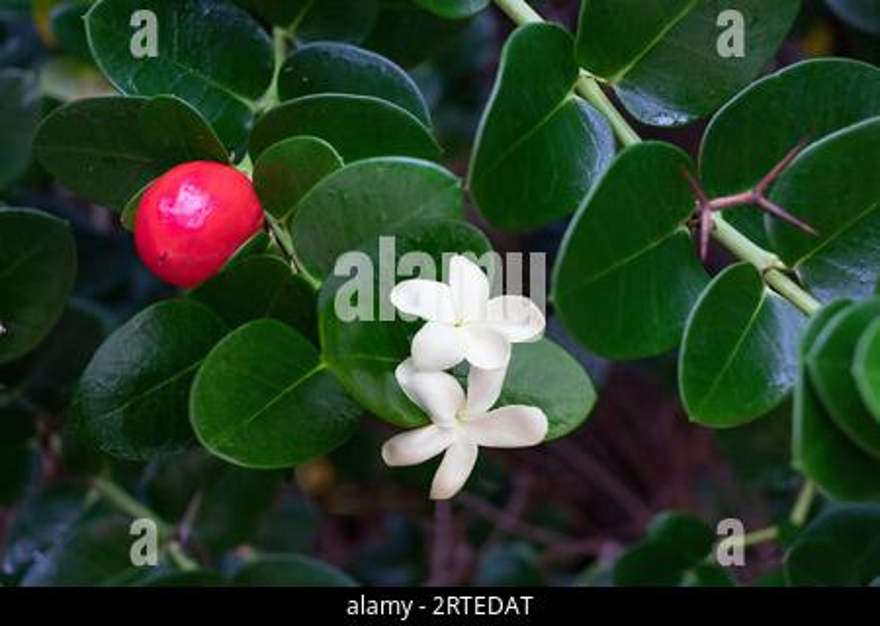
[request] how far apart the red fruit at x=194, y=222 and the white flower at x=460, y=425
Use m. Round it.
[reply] 0.07
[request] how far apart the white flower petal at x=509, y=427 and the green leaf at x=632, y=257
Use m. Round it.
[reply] 0.04
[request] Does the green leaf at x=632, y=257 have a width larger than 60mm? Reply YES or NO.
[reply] NO
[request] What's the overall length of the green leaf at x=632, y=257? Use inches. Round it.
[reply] 2
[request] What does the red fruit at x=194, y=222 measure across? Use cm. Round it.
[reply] 3
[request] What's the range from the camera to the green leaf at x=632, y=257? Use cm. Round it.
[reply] 39
